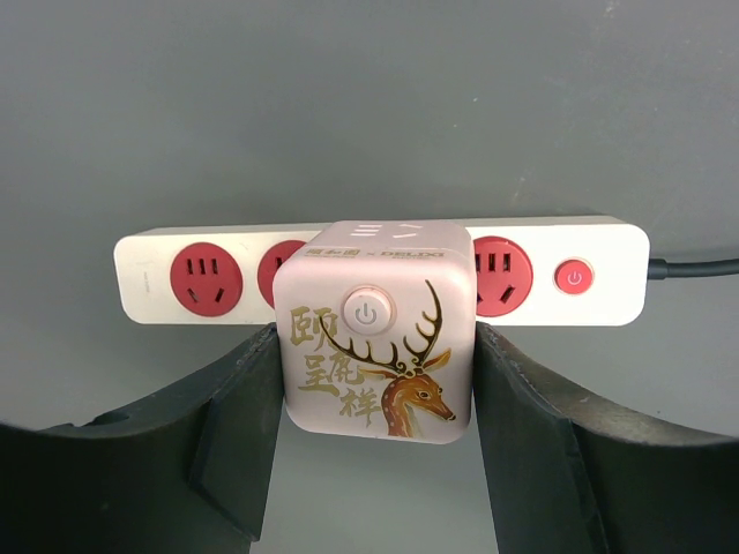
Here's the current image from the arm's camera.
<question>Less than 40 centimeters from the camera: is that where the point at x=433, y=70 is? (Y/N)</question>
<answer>Y.</answer>
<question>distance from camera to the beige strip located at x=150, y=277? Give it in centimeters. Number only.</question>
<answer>22</answer>
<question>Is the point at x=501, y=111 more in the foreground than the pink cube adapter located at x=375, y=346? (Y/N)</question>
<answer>N.</answer>
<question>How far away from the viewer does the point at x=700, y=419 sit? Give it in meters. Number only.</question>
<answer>0.23</answer>
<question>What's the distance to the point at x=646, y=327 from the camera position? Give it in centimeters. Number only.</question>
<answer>22</answer>
